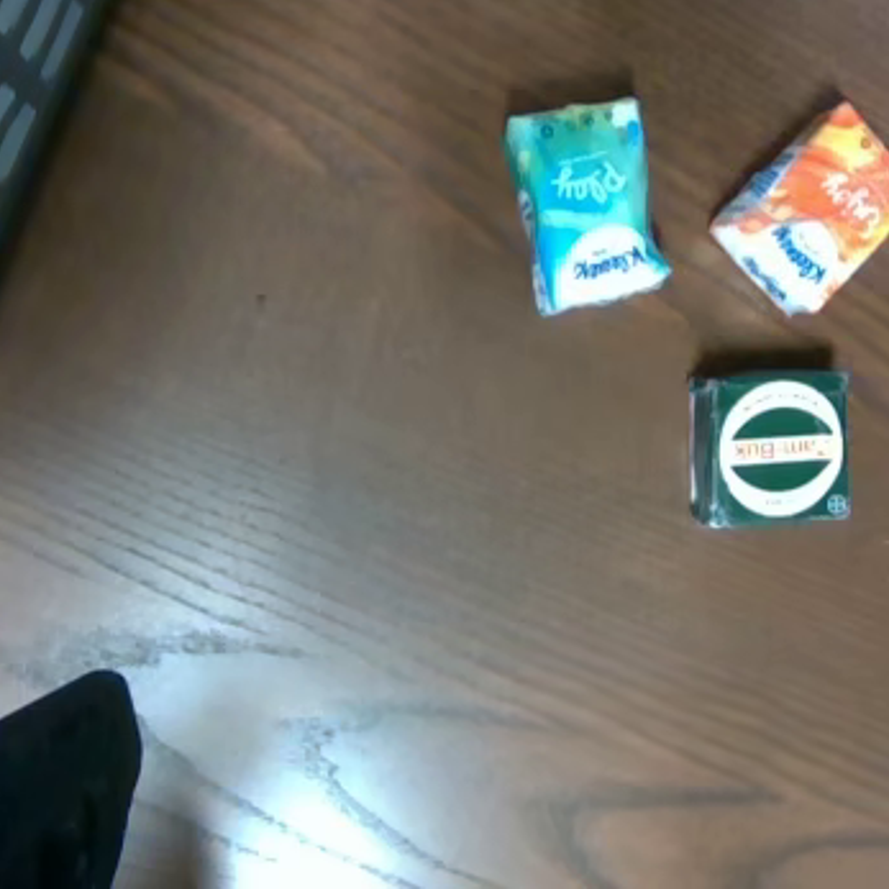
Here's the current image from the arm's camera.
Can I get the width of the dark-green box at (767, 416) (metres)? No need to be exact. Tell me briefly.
The width of the dark-green box at (767, 416) is 0.07 metres.

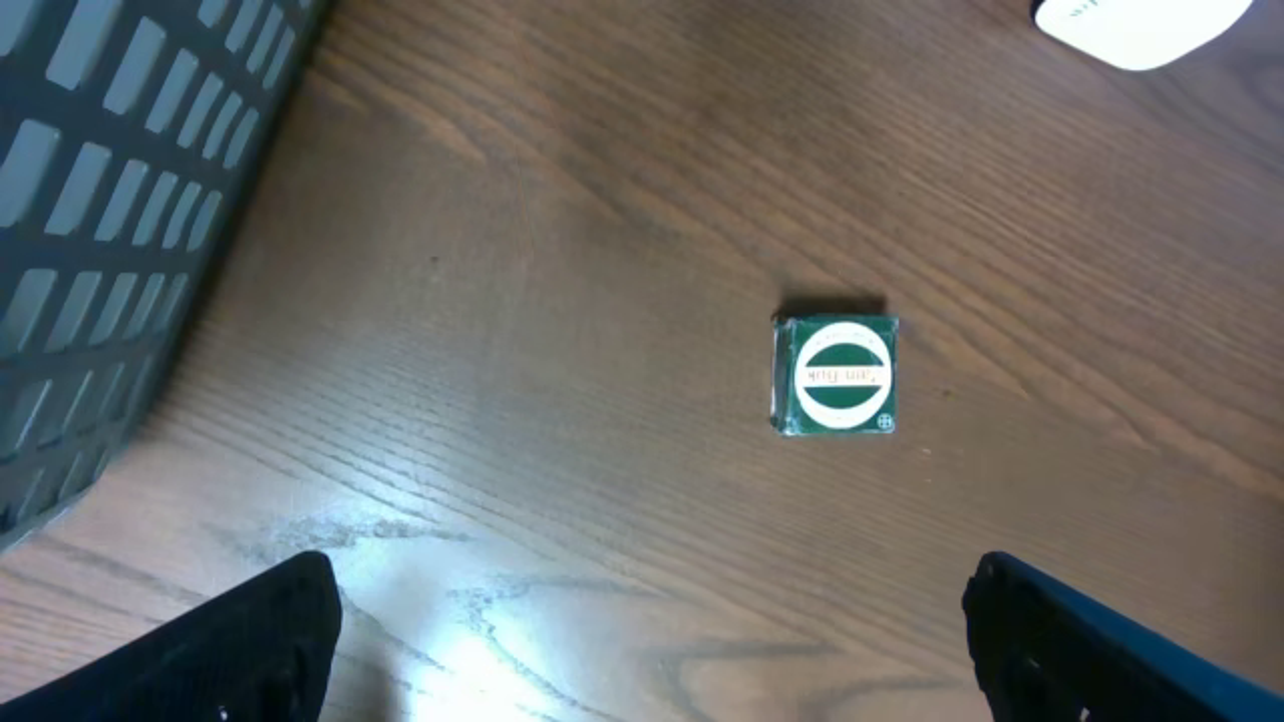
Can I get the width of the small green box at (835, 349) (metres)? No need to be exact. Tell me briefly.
The width of the small green box at (835, 349) is 0.07 metres.

